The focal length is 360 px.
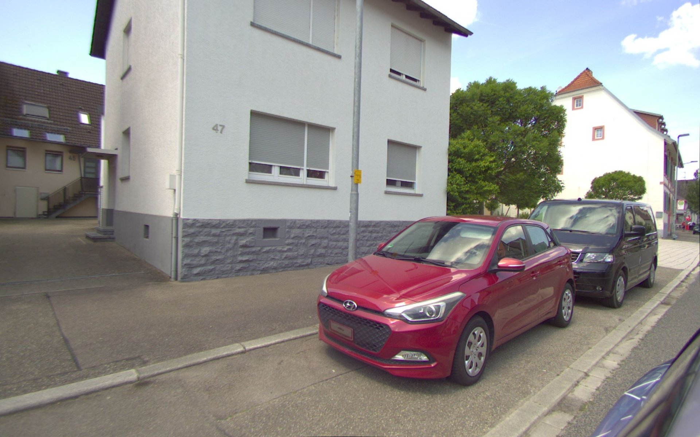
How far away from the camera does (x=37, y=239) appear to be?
38.1 feet

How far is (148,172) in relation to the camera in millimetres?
8294

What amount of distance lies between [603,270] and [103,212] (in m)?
14.4

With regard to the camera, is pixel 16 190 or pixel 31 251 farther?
pixel 16 190

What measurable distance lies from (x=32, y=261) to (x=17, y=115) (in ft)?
66.1

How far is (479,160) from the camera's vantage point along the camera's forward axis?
11.6 m

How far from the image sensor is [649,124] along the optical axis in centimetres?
3021

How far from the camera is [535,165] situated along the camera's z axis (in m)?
12.5

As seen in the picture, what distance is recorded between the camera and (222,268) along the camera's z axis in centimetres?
691

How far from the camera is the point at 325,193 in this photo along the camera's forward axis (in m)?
8.47

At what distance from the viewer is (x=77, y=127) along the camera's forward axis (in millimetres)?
23543

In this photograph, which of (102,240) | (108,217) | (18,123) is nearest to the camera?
(102,240)

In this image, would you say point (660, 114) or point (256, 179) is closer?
point (256, 179)

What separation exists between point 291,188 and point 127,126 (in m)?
5.65

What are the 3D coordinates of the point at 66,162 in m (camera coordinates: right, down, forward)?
(-17.74, -3.20, 23.03)

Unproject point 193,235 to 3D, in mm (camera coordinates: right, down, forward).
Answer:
(-2755, 376, 6585)

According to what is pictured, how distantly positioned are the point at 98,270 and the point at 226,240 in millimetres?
2620

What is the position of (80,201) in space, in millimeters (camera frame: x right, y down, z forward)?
(-17281, -787, 23589)

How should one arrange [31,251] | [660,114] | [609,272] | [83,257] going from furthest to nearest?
1. [660,114]
2. [31,251]
3. [83,257]
4. [609,272]

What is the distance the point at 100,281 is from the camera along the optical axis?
6231mm

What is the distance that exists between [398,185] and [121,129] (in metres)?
8.35

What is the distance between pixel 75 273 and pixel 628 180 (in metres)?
31.4

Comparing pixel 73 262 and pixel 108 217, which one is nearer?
pixel 73 262
